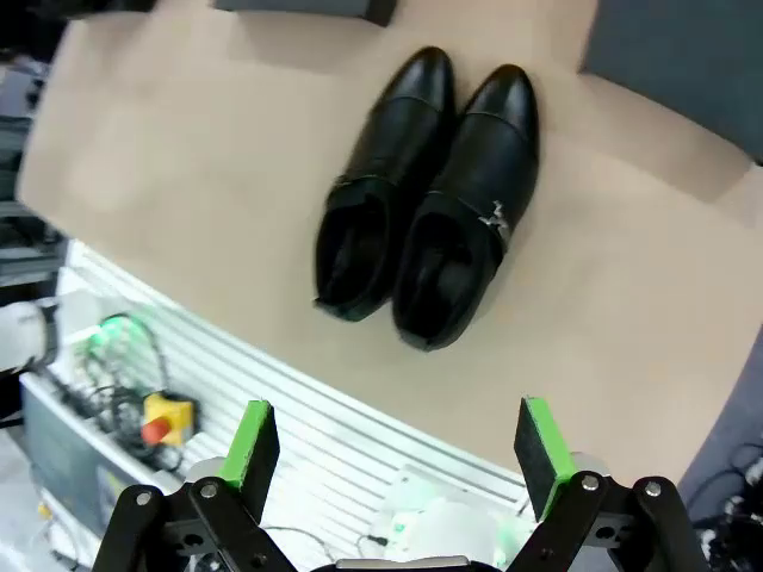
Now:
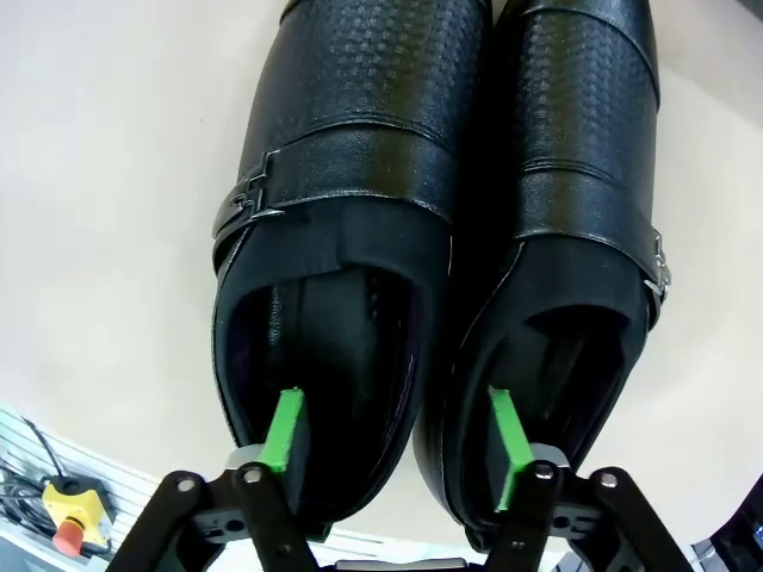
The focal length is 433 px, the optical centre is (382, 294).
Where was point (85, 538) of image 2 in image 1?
[167, 437]
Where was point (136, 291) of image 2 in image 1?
[282, 234]
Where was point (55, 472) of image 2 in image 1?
[160, 389]
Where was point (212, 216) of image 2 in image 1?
hidden
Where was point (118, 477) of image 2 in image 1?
[212, 399]
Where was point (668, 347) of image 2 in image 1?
[568, 306]
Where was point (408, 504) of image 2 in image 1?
[400, 388]
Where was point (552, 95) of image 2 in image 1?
[455, 151]
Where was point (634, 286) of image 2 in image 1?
[466, 212]
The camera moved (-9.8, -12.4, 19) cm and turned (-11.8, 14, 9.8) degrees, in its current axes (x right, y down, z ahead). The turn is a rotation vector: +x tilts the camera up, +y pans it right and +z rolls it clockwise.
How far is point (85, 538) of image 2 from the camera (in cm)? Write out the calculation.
In image 1: (167, 437)
Lens distortion: too large to triangulate
Estimated depth ≈ 39.2 cm
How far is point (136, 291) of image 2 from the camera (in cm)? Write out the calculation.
In image 1: (282, 234)
Lens distortion: too large to triangulate
Estimated depth ≈ 20.8 cm
